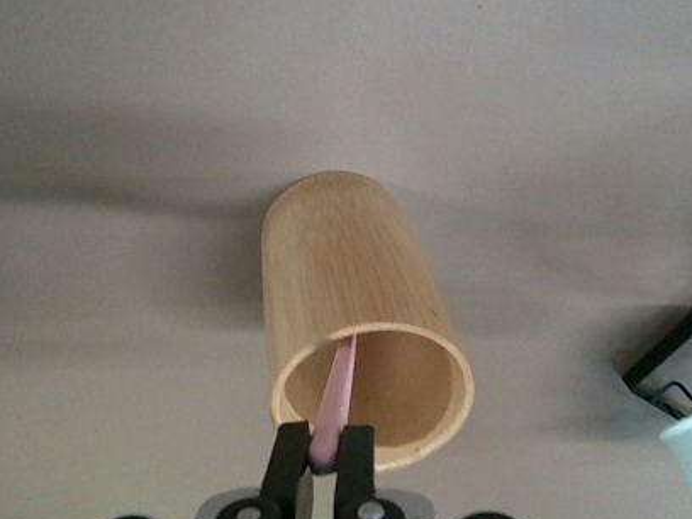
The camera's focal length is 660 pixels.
How much distance separates the camera from the chopstick at (338, 412)? [cm] Roughly is fine. -> Roughly 17 cm
Depth of the spot at (139, 104) from the viewer? [cm] Roughly is fine. -> Roughly 31 cm
Guess how far the spot at (78, 399) is from the lens. [cm] Roughly is fine. -> Roughly 40 cm
So how far is the spot at (379, 184) from the chopstick at (338, 412)? [cm] Roughly is fine. -> Roughly 19 cm
What's the distance to the spot at (182, 499) from the camera position? [cm] Roughly is fine. -> Roughly 46 cm
How far off is the wooden cup at (358, 319) from whoever took this picture? [cm] Roughly is fine. -> Roughly 24 cm
What's farther from the viewpoint: the spot at (187, 77) or the spot at (138, 396)? -> The spot at (138, 396)
